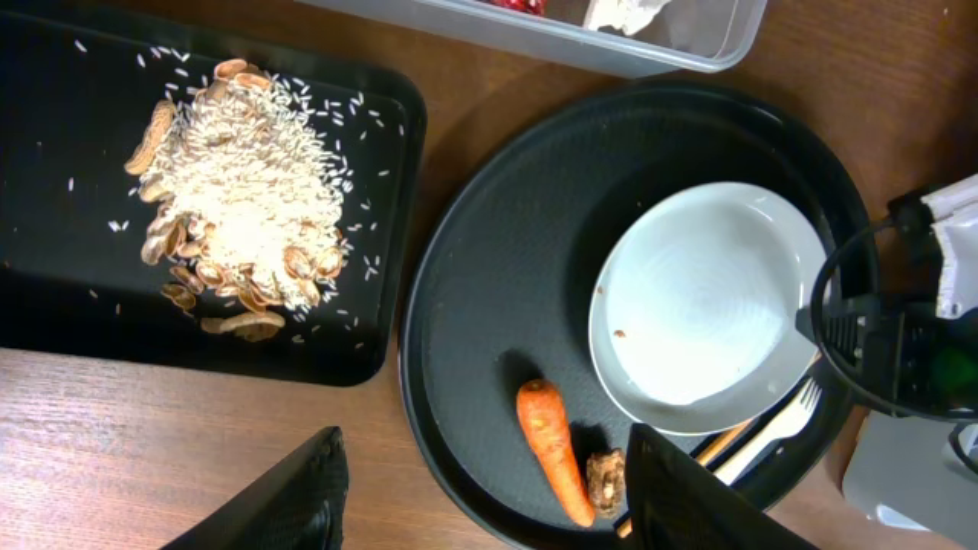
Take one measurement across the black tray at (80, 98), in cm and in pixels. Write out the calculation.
Real size ~ 19.3 cm
Opposite edges: (177, 364), (216, 34)
Size in the image = sqrt((216 - 177)**2 + (364 - 34)**2) = 332 px
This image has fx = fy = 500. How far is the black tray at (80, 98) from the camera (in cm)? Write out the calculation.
Distance = focal length * real size / size in the image = 500 * 19.3 / 332 = 29.1 cm
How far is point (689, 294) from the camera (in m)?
0.366
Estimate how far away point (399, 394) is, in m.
0.349
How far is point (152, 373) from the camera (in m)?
0.321
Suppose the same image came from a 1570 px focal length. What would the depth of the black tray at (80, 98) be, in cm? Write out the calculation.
Distance = focal length * real size / size in the image = 1570 * 19.3 / 332 = 91.3 cm
